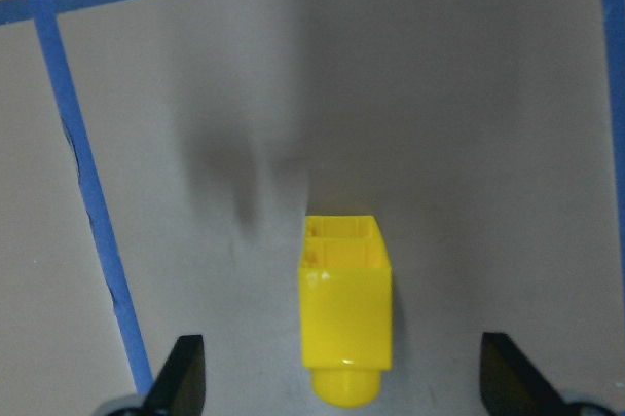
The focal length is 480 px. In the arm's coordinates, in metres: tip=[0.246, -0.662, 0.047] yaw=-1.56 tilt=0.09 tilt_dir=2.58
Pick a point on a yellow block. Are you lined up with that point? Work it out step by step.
Yellow block: pixel (344, 271)
Spot straight below the gripper: (344, 341)
Gap right in the picture ≈ 0.000 m
Gap up in the picture ≈ 0.026 m
Picture right, in the arm's axes = (cos(yaw), sin(yaw)) = (cos(-1.56), sin(-1.56)) = (0.011, -1.000)
Picture up, in the arm's axes = (-sin(yaw), cos(yaw)) = (1.000, 0.011)
Move = gap right × picture right + gap up × picture up = 0.000 × (0.011, -1.000) + 0.026 × (1.000, 0.011) = (0.026, 0.000) m
Goal = tip + move = (0.246, -0.662) + (0.026, 0.000) = (0.272, -0.662) m
Distance to move = √(0.026² + 0.000²) = 0.026 m
Lined up (within 0.02 m)? 0.026 ≥ 0.02, so no
